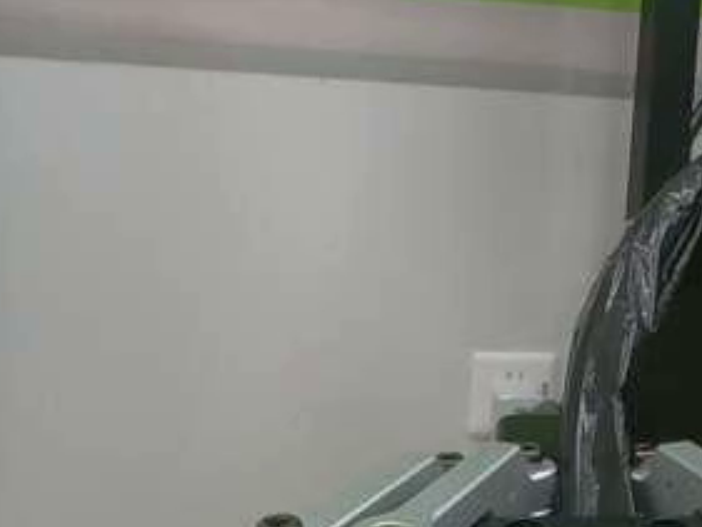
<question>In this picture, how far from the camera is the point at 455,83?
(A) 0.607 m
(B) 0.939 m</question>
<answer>B</answer>
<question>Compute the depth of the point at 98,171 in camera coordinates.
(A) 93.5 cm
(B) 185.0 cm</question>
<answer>A</answer>
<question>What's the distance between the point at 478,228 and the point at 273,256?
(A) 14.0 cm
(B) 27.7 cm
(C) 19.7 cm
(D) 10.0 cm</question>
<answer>C</answer>
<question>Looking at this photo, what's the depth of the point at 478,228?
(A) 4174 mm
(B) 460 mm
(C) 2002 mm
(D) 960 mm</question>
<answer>D</answer>
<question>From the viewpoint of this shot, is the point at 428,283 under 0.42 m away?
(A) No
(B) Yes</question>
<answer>A</answer>
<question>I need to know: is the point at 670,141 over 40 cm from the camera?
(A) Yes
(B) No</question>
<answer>A</answer>
